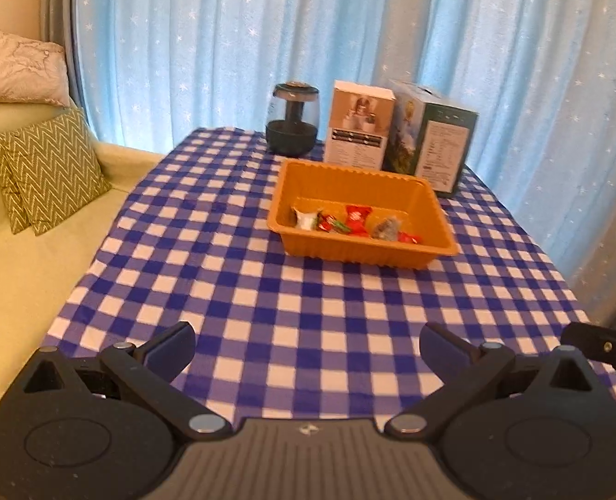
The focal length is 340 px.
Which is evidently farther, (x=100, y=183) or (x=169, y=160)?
(x=100, y=183)

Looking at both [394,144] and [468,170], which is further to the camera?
[468,170]

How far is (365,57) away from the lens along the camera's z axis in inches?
36.40

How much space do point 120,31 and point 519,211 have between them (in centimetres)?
160.1

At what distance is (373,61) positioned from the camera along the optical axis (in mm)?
915

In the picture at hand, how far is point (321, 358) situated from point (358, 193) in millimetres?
347

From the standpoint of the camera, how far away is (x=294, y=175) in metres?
0.608

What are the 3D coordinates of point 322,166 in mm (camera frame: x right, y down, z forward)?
(25, -149, 603)

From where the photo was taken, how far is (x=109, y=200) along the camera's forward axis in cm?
113.7

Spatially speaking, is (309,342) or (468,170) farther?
(468,170)

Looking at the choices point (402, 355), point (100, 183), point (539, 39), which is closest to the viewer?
point (402, 355)

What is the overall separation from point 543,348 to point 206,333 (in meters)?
0.462

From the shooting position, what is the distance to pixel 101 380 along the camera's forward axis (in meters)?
0.078

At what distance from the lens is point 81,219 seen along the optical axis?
1.029m

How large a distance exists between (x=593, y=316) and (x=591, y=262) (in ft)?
0.778

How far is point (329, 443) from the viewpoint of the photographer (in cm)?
5.6

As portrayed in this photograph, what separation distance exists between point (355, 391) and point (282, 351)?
0.306ft

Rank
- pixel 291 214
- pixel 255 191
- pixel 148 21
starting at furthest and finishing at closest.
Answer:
1. pixel 148 21
2. pixel 255 191
3. pixel 291 214

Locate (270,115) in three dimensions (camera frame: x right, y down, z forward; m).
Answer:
(-0.089, -0.316, 0.765)

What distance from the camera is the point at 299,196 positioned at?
2.064ft

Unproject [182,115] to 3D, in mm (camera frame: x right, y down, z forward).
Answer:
(-458, -490, 1134)

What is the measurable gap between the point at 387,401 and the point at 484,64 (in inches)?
35.02

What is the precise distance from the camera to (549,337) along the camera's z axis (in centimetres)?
41.9
